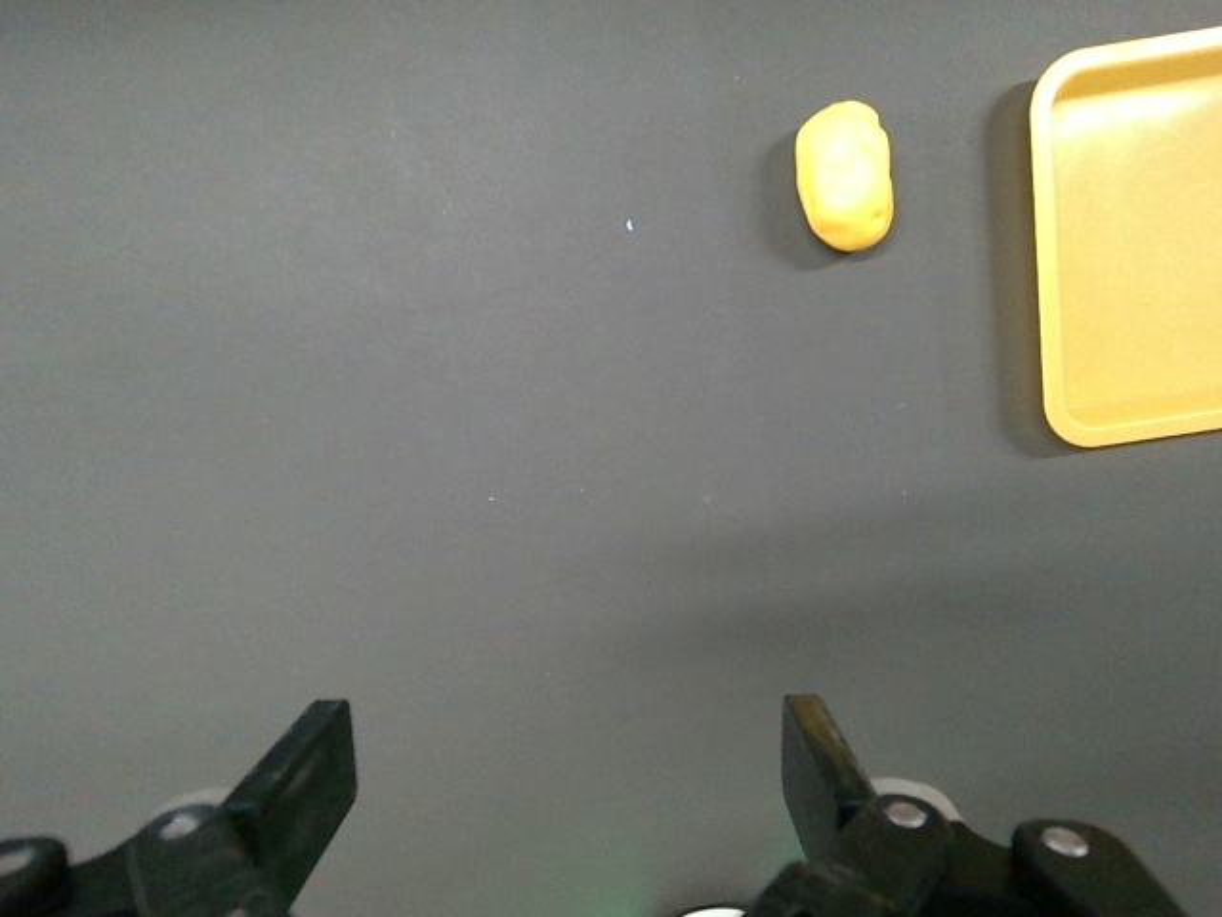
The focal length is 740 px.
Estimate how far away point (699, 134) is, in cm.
50.8
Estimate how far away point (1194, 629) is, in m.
0.574
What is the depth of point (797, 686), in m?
0.580
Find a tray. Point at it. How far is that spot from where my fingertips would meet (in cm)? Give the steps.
Where the fingertips would meet: pixel (570, 746), depth: about 16.4 cm
Tray: pixel (1127, 115), depth: about 50.3 cm
Ahead = object depth - fingertip depth = 50.3 - 16.4 = 33.9 cm
Right of the fingertips: about 36.0 cm
Down from the fingertips: about -30.3 cm
Straight-line distance = sqrt(ahead^2 + right^2 + down^2) = sqrt(33.9^2 + 36.0^2 + (-30.3)^2) = 58.0 cm
